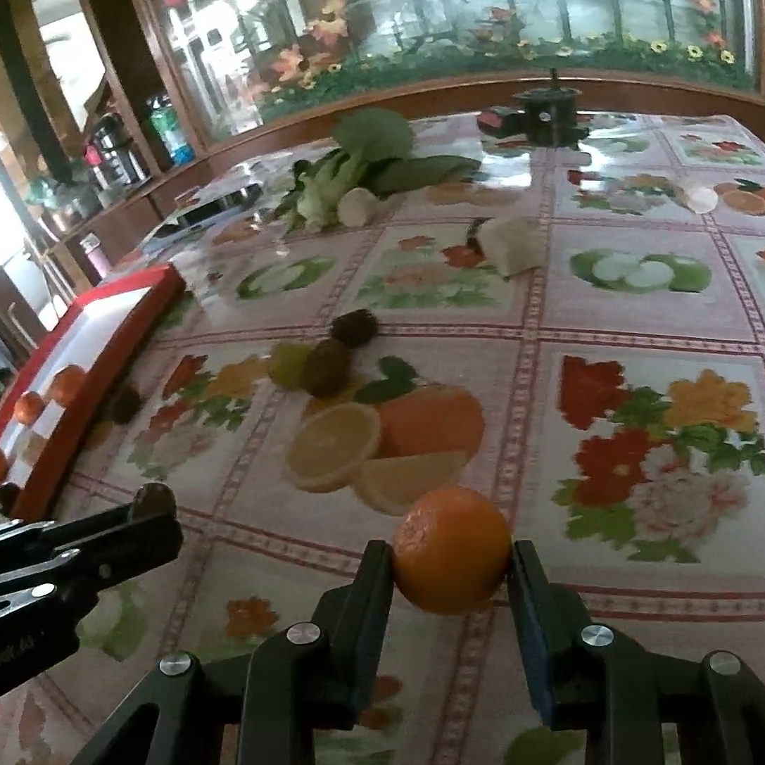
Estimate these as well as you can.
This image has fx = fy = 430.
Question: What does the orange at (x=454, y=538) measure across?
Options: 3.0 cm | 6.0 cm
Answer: 3.0 cm

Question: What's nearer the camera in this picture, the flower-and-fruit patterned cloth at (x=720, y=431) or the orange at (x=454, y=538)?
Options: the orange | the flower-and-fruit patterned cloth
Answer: the orange

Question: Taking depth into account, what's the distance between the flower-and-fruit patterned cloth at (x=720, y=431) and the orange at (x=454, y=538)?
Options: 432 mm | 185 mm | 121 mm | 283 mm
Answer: 121 mm

